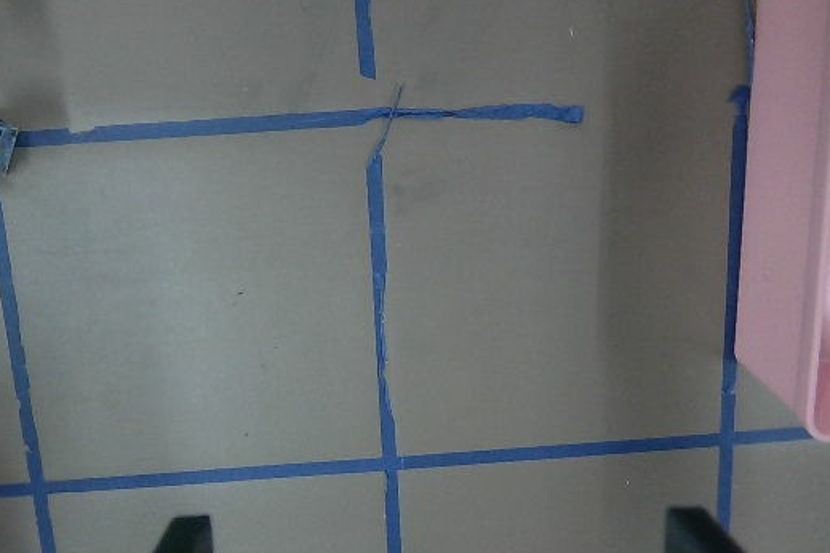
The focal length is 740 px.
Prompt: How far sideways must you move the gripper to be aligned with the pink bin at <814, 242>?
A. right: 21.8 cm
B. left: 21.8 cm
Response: A.

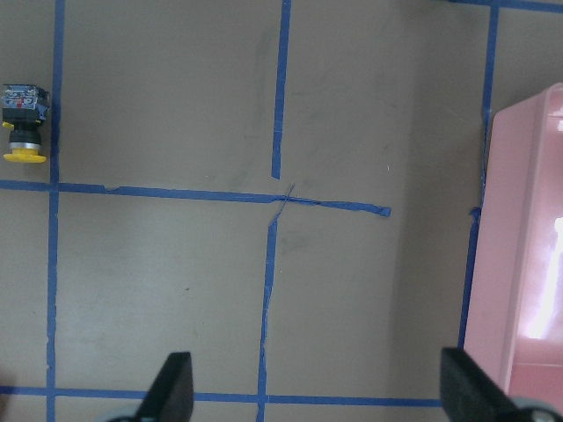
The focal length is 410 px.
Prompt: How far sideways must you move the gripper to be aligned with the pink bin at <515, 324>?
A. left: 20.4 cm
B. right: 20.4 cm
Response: B.

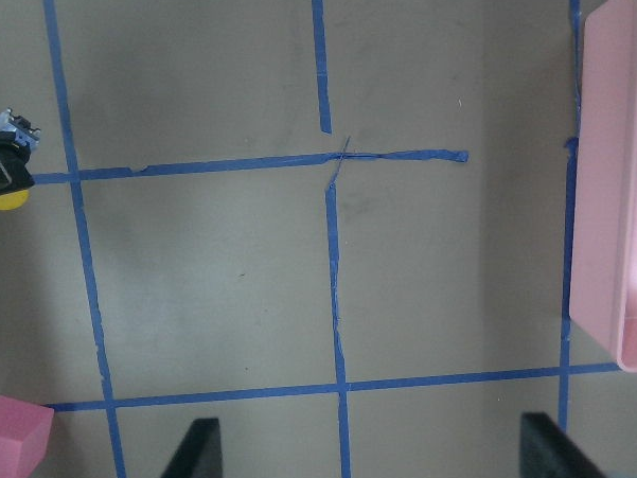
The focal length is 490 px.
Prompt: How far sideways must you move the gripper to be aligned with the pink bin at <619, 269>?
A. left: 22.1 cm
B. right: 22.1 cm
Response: B.

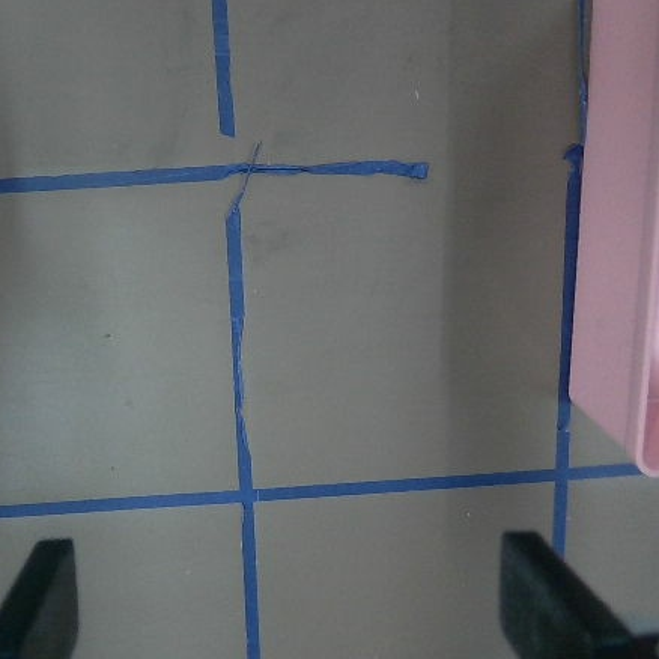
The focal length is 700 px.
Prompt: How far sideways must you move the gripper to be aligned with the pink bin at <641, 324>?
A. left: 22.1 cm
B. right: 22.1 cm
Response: B.

